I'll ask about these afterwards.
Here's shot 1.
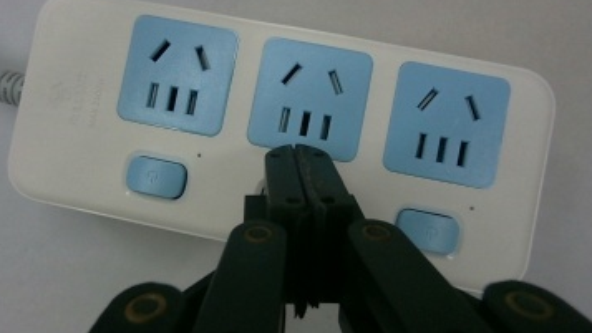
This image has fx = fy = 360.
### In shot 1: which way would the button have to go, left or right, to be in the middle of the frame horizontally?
right

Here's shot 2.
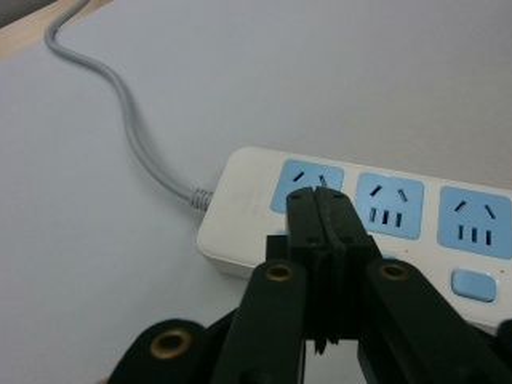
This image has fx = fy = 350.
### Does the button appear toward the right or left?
right

